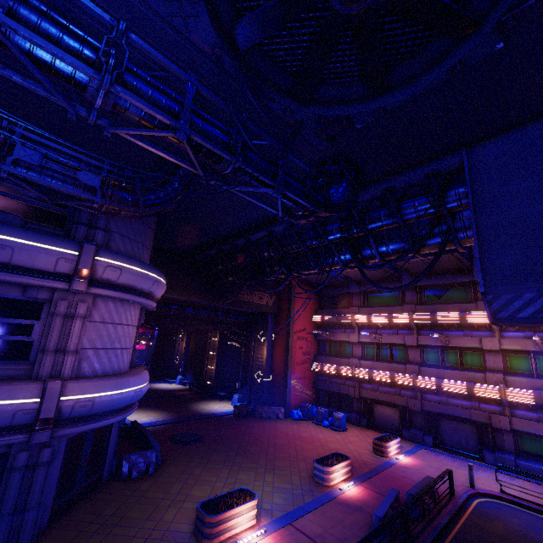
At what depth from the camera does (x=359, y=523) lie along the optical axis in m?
10.3

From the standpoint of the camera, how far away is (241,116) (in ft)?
19.6

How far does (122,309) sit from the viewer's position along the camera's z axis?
11508 mm

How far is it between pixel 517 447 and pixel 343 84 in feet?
73.9

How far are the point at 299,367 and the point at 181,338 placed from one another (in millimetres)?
21616

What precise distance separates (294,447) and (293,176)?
17.0 metres

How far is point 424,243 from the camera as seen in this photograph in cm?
1080

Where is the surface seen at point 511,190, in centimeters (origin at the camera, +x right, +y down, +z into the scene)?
(650, -220, 737)

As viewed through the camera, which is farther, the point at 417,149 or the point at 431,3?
the point at 417,149

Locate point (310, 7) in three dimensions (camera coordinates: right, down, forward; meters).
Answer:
(0.66, -4.42, 4.54)

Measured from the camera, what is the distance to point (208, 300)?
2128 centimetres

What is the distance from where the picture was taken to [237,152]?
584cm

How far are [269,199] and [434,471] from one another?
17571 millimetres

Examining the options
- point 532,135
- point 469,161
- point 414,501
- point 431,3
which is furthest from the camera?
point 414,501

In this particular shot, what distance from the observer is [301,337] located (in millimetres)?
27094

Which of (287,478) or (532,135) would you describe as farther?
(287,478)

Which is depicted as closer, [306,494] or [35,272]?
[35,272]

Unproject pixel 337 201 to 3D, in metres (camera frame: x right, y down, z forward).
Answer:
(2.07, -2.21, 8.55)

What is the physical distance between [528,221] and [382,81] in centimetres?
521

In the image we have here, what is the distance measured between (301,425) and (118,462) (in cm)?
1359

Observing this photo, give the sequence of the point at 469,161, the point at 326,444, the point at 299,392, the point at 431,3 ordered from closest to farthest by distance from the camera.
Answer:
the point at 431,3 < the point at 469,161 < the point at 326,444 < the point at 299,392

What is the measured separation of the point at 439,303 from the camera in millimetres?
21281

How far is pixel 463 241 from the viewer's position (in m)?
10.2
